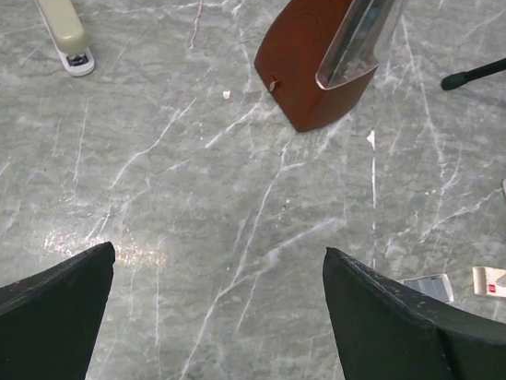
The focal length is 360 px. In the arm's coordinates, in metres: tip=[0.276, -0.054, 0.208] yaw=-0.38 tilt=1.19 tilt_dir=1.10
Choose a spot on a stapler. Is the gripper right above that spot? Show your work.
Stapler: pixel (55, 7)
Going straight down, the gripper lands at: (177, 290)
Error right in the image ≈ -0.130 m
Error up in the image ≈ 0.247 m
Image right, in the arm's axes = (cos(yaw), sin(yaw)) = (cos(-0.38), sin(-0.38)) = (0.929, -0.371)
Image up, in the arm's axes = (-sin(yaw), cos(yaw)) = (0.371, 0.929)
Move = error right × image right + error up × image up = -0.130 × (0.929, -0.371) + 0.247 × (0.371, 0.929) = (-0.029, 0.278) m
Goal = tip + move = (0.276, -0.054) + (-0.029, 0.278) = (0.247, 0.224) m
Distance to move = √((-0.029)² + 0.278²) = 0.280 m
Lined up (within 0.02 m)? 0.280 ≥ 0.02, so no
